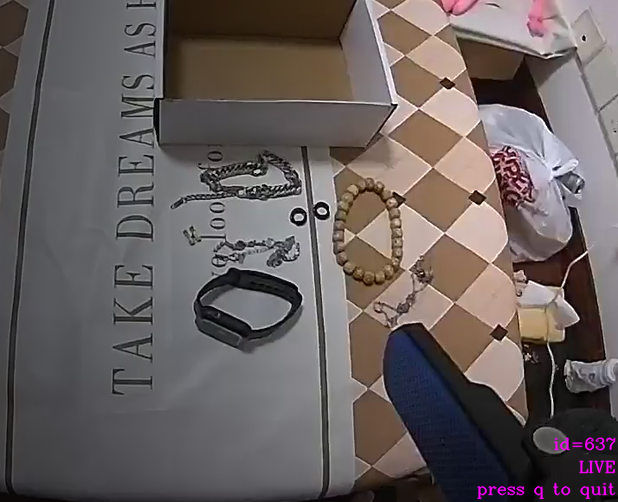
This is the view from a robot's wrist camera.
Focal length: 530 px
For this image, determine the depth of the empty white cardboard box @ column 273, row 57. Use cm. 46 centimetres
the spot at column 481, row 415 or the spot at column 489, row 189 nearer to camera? the spot at column 481, row 415
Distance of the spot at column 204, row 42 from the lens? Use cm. 44 centimetres
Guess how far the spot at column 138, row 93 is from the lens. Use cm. 42 centimetres
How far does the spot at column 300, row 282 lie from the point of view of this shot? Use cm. 41 centimetres
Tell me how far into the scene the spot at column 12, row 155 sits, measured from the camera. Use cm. 37 centimetres
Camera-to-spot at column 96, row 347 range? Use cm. 35 centimetres
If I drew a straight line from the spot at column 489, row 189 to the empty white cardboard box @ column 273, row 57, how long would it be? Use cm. 23 centimetres
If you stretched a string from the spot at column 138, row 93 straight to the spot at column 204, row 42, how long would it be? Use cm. 8 centimetres
